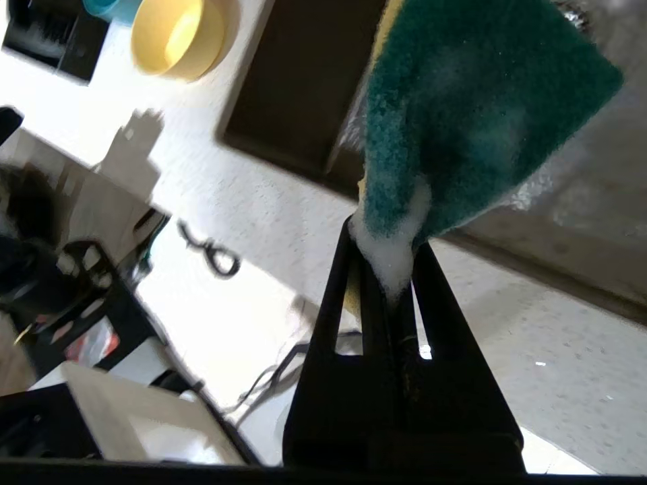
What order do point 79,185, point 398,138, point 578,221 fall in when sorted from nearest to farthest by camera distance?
point 398,138 → point 578,221 → point 79,185

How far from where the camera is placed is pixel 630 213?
459mm

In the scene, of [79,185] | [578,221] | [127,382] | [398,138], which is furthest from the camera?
[79,185]

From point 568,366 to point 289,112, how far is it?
440 millimetres

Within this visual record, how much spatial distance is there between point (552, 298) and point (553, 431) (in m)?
0.093

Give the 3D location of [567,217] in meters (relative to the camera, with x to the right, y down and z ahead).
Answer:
(0.286, -0.029, 0.493)

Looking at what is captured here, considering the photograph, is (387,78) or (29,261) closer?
(387,78)

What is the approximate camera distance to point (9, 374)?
2469 mm

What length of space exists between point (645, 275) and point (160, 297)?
1697 mm

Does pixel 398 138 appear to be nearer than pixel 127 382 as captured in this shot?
Yes

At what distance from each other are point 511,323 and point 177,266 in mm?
1618

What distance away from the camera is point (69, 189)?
220.7cm

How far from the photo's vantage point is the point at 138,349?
1.788ft

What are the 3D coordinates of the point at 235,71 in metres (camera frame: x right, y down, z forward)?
(-0.102, -0.199, 0.507)

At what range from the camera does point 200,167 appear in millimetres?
508

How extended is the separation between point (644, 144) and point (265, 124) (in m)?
0.438

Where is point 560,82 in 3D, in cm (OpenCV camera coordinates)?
(5.1, -3.5, 9.2)

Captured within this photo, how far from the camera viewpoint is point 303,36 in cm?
54.1

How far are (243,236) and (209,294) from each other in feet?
4.143

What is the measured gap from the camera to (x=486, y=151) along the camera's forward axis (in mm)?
94

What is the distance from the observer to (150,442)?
1.251 feet

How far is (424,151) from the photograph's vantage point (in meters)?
0.093

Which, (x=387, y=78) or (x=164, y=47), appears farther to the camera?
(x=164, y=47)
